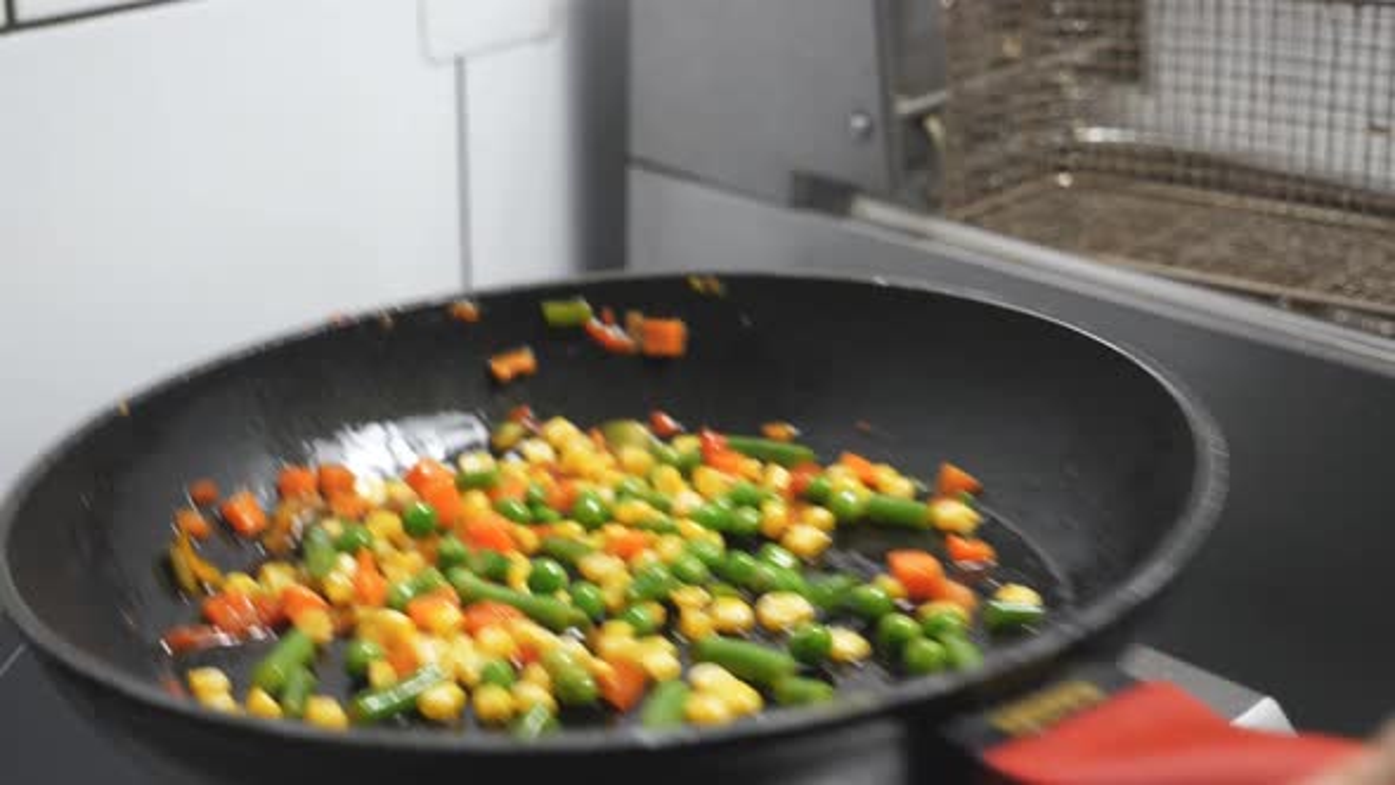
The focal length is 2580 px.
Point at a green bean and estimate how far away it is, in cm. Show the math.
Position in the image: (521, 601)
Endpoints: (450, 578), (587, 623)
Size in the image = √((587 − 450)² + (623 − 578)²) = 144 px
Actual size ≈ 3.6 cm
Distance from the camera = focal length × actual size ÷ size in the image = 2580 × 3.6 ÷ 144 = 64.5 cm
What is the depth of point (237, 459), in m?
0.698
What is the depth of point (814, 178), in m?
0.869
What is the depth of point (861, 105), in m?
0.844
